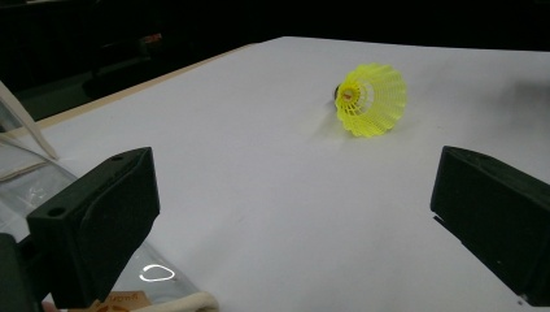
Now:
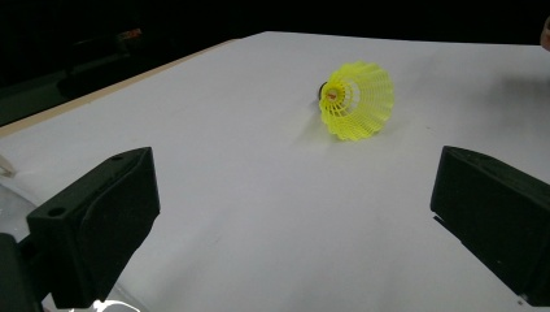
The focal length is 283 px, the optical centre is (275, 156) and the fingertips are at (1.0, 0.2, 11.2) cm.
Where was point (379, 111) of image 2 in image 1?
[392, 110]
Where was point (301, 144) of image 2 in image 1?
[316, 141]
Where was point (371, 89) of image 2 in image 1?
[385, 89]
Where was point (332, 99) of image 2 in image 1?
[348, 99]
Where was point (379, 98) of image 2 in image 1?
[392, 98]
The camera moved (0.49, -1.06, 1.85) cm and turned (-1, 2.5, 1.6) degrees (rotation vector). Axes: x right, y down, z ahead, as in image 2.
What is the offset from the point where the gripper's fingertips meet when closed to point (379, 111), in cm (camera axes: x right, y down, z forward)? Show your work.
In image 1: (392, 110)
Lens distortion: small
With the camera's turn undone = (392, 110) rotated by (1, -2.5, -1.6) degrees = (377, 103)
Shift in y = 103 - 111 = -8 px, too small to triangulate
Depth ≈ 24.4 cm
Right of the camera = (x - centre x) · depth / focal length = (379 - 275) · 24.4 / 283 = 9.0 cm
Down from the camera = (y - centre y) · depth / focal length = (111 - 156) · 24.4 / 283 = -3.9 cm
From the fingertips = (right, down, depth) - fingertips = (9.0, -3.9, 24.4) - (1.0, 0.2, 11.2) = (8.0, -4.1, 13.2) cm
Between the fingers? no
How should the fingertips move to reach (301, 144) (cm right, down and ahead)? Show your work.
In image 1: (316, 141)
Lens distortion: small
With the camera's turn undone = (316, 141) rotated by (1, -2.5, -1.6) degrees = (303, 135)
Shift in y = 135 - 144 = -9 px, too small to triangulate
Depth ≈ 24.4 cm
Right of the camera = (x - centre x) · depth / focal length = (301 - 275) · 24.4 / 283 = 2.2 cm
Down from the camera = (y - centre y) · depth / focal length = (144 - 156) · 24.4 / 283 = -1.0 cm
From the fingertips = (right, down, depth) - fingertips = (2.2, -1.0, 24.4) - (1.0, 0.2, 11.2) = (1.2, -1.2, 13.2) cm
Between the fingers? no
